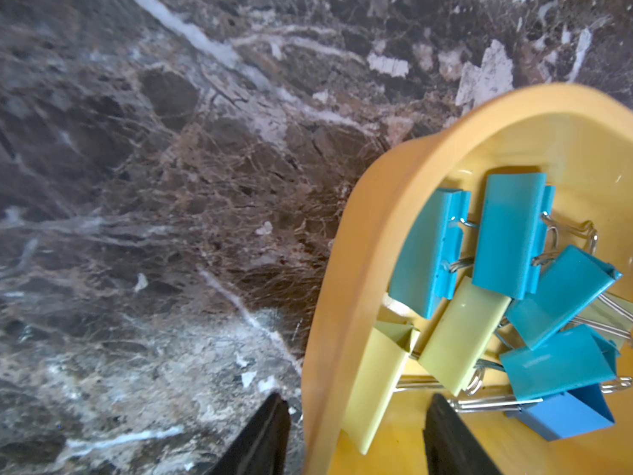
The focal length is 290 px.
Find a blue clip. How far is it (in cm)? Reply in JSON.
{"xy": [423, 281], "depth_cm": 12.3}
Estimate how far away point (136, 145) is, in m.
0.096
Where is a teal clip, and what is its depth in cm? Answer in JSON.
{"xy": [519, 196], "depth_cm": 12.3}
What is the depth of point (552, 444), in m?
0.186
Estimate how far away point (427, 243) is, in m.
0.121
